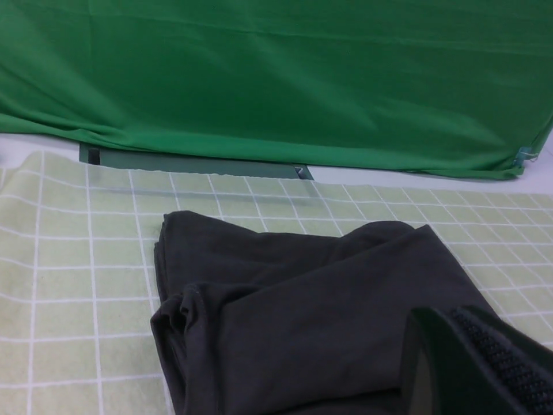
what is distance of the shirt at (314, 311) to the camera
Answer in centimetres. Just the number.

44

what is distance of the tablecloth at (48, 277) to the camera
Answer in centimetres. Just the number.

44

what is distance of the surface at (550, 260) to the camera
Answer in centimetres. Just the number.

71

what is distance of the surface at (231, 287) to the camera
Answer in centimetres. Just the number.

43

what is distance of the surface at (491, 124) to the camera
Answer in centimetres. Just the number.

81

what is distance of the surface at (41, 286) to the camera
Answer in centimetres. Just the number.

43

